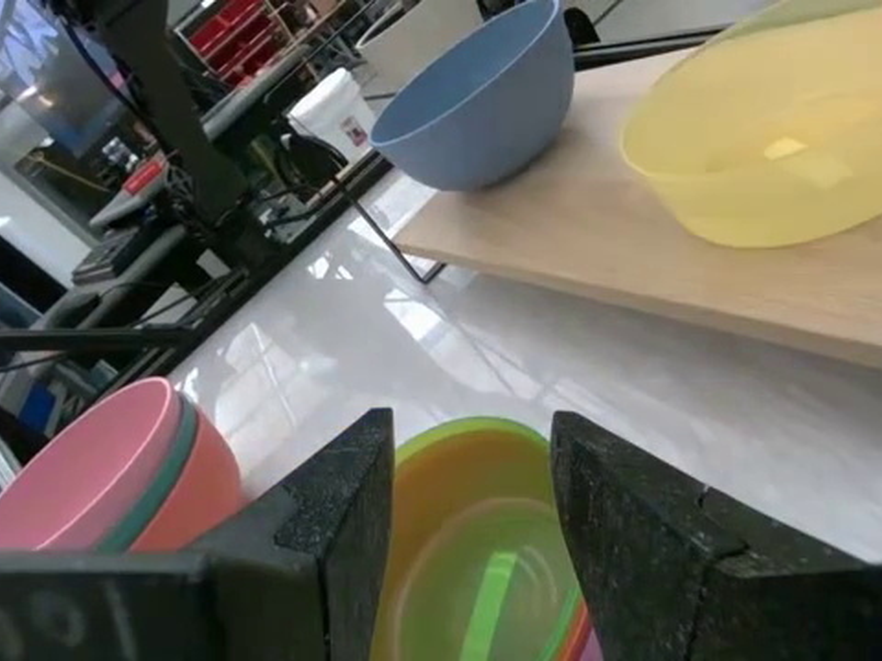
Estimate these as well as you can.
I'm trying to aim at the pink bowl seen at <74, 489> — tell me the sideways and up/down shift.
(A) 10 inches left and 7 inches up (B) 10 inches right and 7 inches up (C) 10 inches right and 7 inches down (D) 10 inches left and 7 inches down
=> D
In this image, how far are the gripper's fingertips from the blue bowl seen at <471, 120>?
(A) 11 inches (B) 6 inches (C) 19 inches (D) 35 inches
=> A
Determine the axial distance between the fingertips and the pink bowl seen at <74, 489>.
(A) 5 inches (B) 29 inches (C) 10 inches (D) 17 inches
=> C
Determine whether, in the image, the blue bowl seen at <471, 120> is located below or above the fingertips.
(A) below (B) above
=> B
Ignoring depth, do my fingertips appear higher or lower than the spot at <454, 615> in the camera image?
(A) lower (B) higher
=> B
